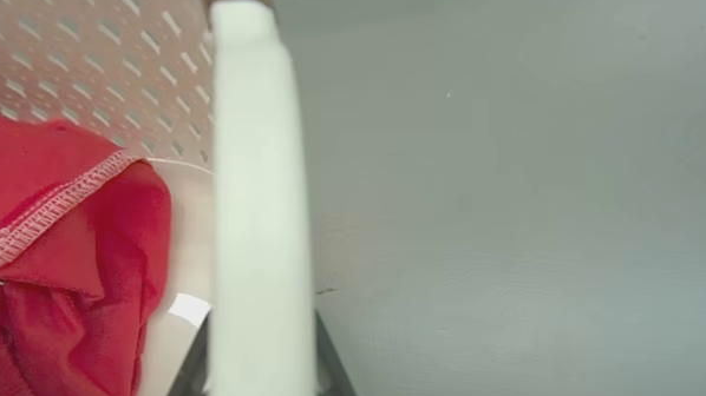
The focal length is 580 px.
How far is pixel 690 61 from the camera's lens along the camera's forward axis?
0.248 m

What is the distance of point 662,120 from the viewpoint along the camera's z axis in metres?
0.236

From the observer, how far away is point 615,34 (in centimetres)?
25.3

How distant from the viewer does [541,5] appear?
9.82 inches
